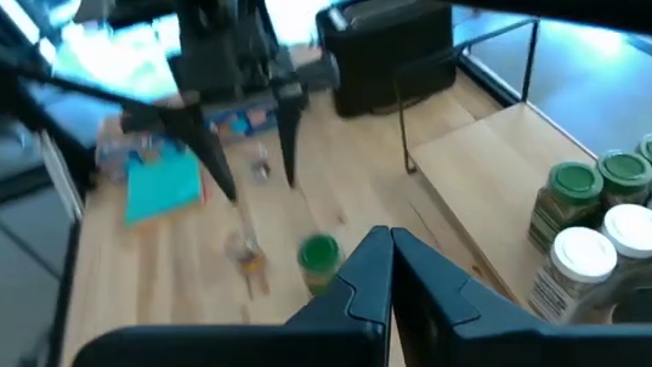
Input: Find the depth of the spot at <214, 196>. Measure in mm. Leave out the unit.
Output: 657
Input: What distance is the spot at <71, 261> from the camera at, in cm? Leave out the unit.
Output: 63.2
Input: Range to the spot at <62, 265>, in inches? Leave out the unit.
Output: 24.9
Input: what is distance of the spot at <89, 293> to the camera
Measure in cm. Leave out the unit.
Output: 58.2
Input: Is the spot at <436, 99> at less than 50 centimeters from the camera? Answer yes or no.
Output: No.
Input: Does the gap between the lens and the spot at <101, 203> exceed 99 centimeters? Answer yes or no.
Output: No.
